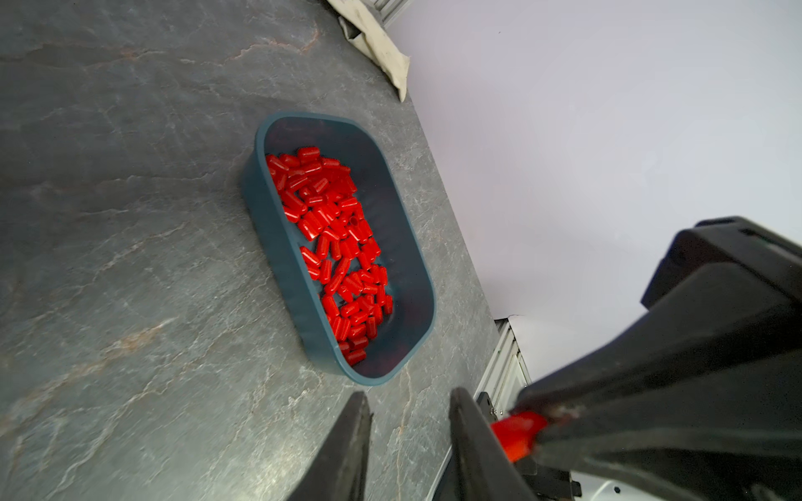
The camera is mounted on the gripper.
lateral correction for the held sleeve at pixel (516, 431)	right
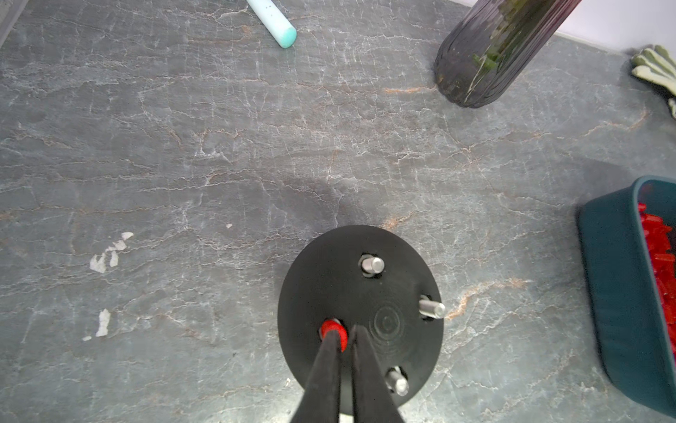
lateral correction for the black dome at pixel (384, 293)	right
